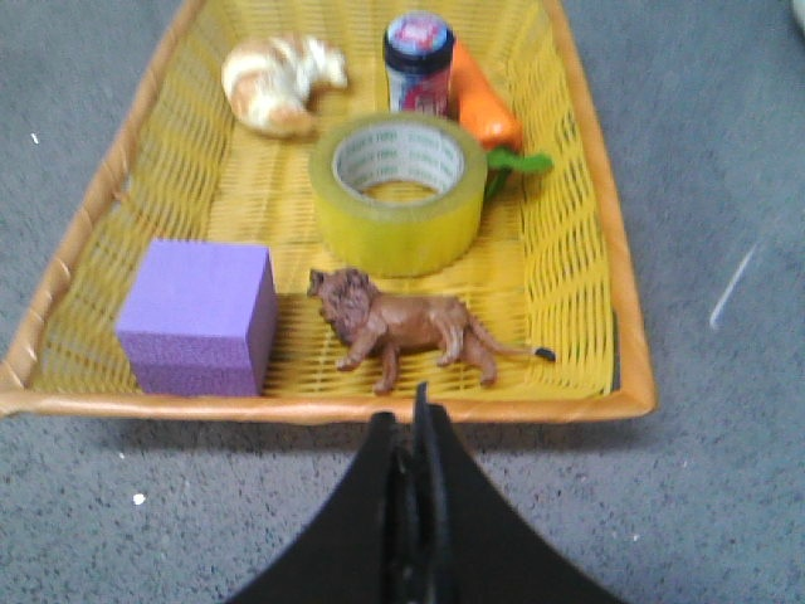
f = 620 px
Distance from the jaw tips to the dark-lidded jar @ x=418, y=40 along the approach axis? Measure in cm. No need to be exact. About 35 centimetres.
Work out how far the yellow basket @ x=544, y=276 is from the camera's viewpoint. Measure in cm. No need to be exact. About 36 centimetres.
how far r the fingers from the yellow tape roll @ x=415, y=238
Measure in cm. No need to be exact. About 25 centimetres.
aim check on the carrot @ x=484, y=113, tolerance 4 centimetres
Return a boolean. False
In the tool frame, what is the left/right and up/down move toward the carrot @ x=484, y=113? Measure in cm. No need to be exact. Right by 5 centimetres / up by 3 centimetres.
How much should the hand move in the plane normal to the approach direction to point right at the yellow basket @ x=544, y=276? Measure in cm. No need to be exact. Right by 8 centimetres / down by 5 centimetres.
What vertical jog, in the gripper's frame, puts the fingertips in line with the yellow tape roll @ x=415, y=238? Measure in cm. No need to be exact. Down by 3 centimetres.
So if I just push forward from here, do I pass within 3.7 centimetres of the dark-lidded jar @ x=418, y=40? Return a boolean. False
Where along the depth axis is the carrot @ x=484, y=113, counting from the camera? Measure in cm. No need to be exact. About 43 centimetres.
